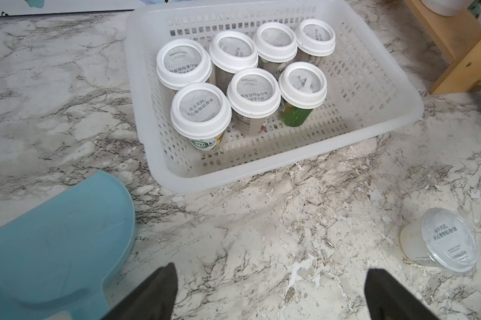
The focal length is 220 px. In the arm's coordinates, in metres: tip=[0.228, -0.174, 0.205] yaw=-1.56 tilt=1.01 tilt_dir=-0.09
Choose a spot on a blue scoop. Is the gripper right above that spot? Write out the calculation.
Blue scoop: pixel (55, 242)
Going straight down, the gripper lands at: (243, 287)
Gap right in the picture ≈ -0.217 m
Gap up in the picture ≈ 0.041 m
Picture right, in the arm's axes = (cos(yaw), sin(yaw)) = (cos(-1.56), sin(-1.56)) = (0.011, -1.000)
Picture up, in the arm's axes = (-sin(yaw), cos(yaw)) = (1.000, 0.011)
Move = gap right * picture right + gap up * picture up = -0.217 * (0.011, -1.000) + 0.041 * (1.000, 0.011) = (0.039, 0.217) m
New position = tip + move = (0.228, -0.174) + (0.039, 0.217) = (0.267, 0.043) m
Length of the move = sqrt(0.039^2 + 0.217^2) = 0.220 m
Lined up (within 0.02 m)? 0.220 >= 0.02, so no
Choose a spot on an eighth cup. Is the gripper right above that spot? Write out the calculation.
Eighth cup: pixel (442, 242)
Going straight down, the gripper lands at: (243, 287)
Gap right in the picture ≈ 0.237 m
Gap up in the picture ≈ 0.044 m
Picture right, in the arm's axes = (cos(yaw), sin(yaw)) = (cos(-1.56), sin(-1.56)) = (0.011, -1.000)
Picture up, in the arm's axes = (-sin(yaw), cos(yaw)) = (1.000, 0.011)
Move = gap right * picture right + gap up * picture up = 0.237 * (0.011, -1.000) + 0.044 * (1.000, 0.011) = (0.047, -0.237) m
New position = tip + move = (0.228, -0.174) + (0.047, -0.237) = (0.275, -0.411) m
Length of the move = sqrt(0.047^2 + (-0.237)^2) = 0.242 m
Lined up (within 0.02 m)? 0.242 >= 0.02, so no
